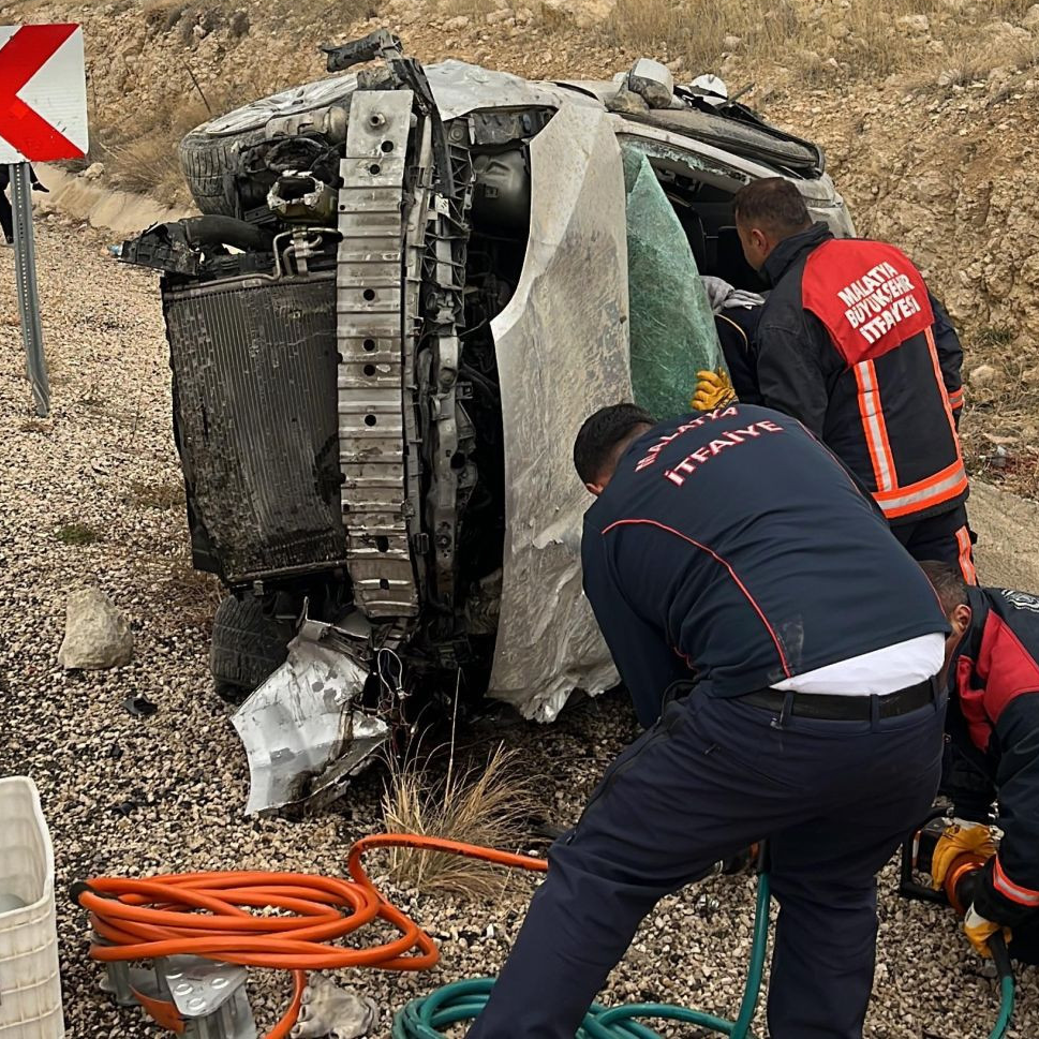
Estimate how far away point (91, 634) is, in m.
4.41
